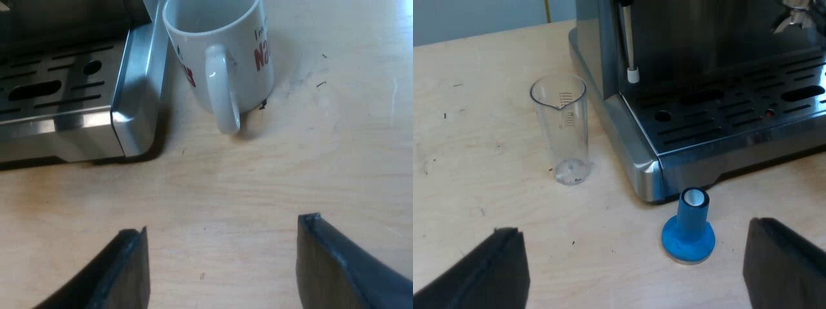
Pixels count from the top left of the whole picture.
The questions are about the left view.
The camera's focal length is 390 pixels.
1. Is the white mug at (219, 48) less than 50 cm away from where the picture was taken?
yes
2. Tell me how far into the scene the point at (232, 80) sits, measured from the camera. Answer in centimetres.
Looks like 33.5 cm.
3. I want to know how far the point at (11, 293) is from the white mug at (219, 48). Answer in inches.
10.2 in or so.
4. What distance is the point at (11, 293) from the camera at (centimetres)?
Around 32.5 cm.
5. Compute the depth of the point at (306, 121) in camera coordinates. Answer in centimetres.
Close to 34.9 cm.
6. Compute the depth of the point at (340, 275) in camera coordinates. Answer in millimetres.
About 91 mm.
